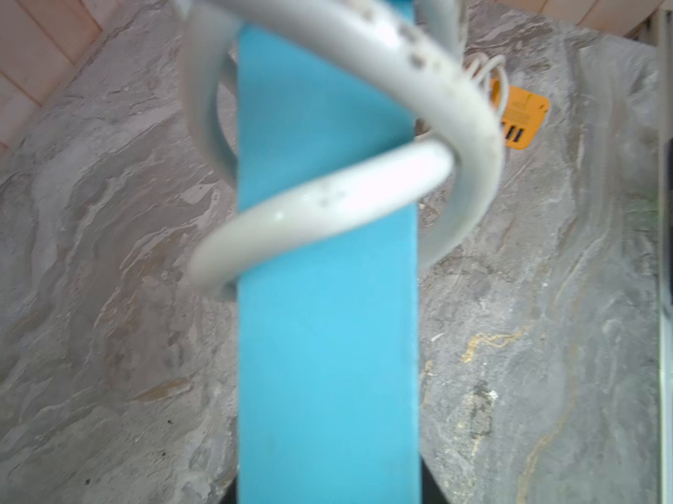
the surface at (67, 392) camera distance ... 237 mm.
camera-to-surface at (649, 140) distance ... 351 mm.
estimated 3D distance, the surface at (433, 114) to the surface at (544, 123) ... 403 mm.
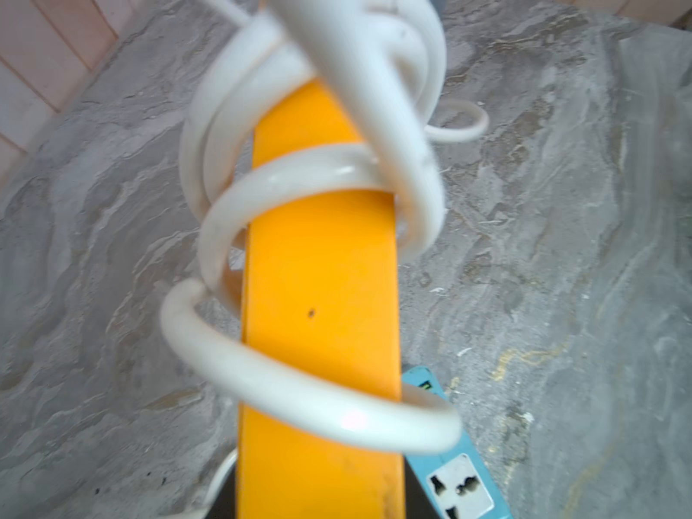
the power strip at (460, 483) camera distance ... 203 mm.
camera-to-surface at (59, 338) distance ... 239 mm.
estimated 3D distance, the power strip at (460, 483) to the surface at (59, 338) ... 348 mm.
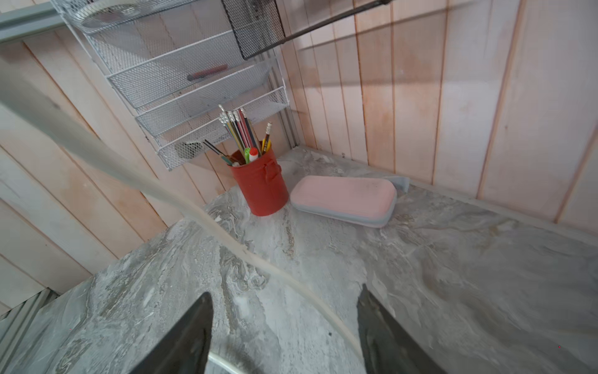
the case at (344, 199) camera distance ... 332 mm.
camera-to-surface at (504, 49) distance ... 229 mm.
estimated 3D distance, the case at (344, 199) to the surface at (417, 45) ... 229 mm.
